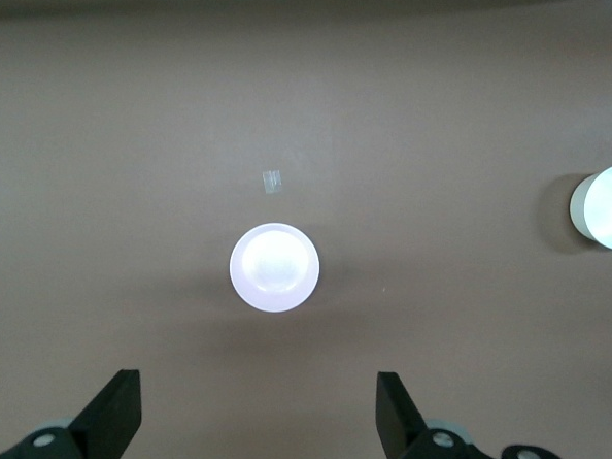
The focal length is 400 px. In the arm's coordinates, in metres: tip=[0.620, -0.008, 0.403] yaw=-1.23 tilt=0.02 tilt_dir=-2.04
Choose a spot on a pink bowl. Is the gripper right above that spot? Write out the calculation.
Pink bowl: at (274, 267)
Spot straight below the gripper: (275, 242)
Gap right in the picture ≈ -0.001 m
Gap up in the picture ≈ -0.036 m
Picture right, in the arm's axes = (cos(yaw), sin(yaw)) = (cos(-1.23), sin(-1.23)) = (0.334, -0.942)
Picture up, in the arm's axes = (-sin(yaw), cos(yaw)) = (0.942, 0.334)
Move = gap right × picture right + gap up × picture up = -0.001 × (0.334, -0.942) + (-0.036) × (0.942, 0.334) = (-0.034, -0.011) m
Target = tip + move = (0.620, -0.008) + (-0.034, -0.011) = (0.586, -0.019) m
Distance to move = √((-0.034)² + (-0.011)²) = 0.036 m
Lined up (within 0.02 m)? 0.036 ≥ 0.02, so no
